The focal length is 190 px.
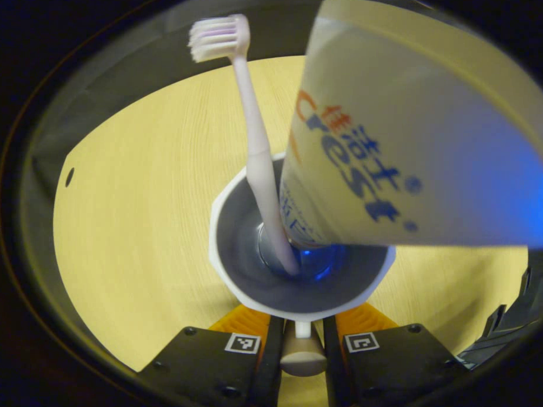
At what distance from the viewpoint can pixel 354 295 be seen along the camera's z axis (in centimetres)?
7.0

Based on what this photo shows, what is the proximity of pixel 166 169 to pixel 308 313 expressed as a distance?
0.18m

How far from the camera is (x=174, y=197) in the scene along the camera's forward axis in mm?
160

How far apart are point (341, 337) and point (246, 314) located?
0.05 m

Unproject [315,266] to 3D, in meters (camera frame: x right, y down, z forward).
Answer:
(0.028, 0.047, 0.116)

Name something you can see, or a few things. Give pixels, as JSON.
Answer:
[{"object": "pale toothbrush", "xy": [256, 150]}, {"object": "large white toothpaste tube", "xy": [415, 132]}, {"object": "light wooden desktop", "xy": [132, 216]}, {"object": "white cup", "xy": [232, 274]}]

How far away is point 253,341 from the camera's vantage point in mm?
63

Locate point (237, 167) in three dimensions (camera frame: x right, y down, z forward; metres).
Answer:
(-0.030, -0.034, 0.156)

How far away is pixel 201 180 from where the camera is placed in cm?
15.7

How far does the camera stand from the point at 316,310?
70 mm

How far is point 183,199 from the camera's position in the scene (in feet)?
0.52

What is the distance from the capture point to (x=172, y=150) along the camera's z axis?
161mm

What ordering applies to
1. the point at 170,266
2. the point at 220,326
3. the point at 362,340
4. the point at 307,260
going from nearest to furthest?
the point at 362,340 < the point at 220,326 < the point at 307,260 < the point at 170,266

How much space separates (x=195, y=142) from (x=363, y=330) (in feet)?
0.66

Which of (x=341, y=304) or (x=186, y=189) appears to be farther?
(x=186, y=189)

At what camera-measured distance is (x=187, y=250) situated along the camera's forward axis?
0.522 feet

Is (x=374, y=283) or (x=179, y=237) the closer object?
(x=374, y=283)

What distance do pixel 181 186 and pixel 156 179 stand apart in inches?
1.34
